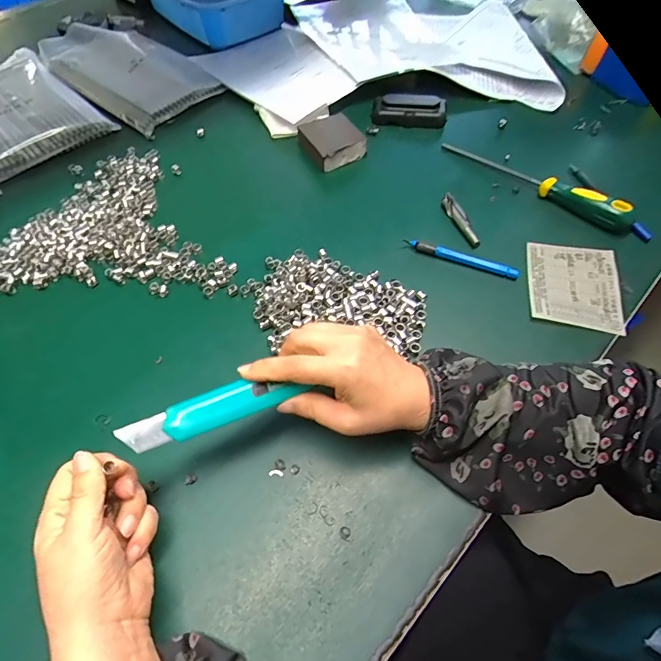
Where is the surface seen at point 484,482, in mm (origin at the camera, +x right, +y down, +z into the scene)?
(113, 112, 297)

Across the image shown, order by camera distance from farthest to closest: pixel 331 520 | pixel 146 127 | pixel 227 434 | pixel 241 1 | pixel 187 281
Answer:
pixel 241 1
pixel 146 127
pixel 187 281
pixel 227 434
pixel 331 520

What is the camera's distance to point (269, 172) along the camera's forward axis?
56.6cm

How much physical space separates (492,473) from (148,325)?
0.342m

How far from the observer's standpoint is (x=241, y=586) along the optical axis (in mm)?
286

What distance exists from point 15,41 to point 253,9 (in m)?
0.470

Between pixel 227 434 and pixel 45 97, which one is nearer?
pixel 227 434

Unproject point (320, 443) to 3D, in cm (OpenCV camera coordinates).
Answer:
(-0.9, 9.5, 33.9)

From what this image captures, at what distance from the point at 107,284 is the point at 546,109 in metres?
0.687

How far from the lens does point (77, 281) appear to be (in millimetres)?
442

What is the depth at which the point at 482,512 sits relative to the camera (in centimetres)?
30.8

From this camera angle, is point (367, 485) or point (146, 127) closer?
point (367, 485)

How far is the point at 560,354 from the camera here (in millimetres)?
424

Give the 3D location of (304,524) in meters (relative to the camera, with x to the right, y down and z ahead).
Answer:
(-0.020, 0.148, 0.307)

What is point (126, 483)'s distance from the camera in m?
0.273

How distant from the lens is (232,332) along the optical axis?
40.8 centimetres

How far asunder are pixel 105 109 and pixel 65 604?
0.651 meters

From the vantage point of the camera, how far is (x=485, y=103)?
0.613 metres

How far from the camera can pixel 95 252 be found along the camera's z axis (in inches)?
17.91

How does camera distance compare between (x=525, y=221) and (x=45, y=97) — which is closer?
(x=525, y=221)

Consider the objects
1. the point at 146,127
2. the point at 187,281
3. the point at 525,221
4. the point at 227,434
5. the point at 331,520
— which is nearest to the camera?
the point at 331,520

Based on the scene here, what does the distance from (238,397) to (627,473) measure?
0.278 m

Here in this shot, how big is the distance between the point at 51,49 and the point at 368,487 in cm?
88.8
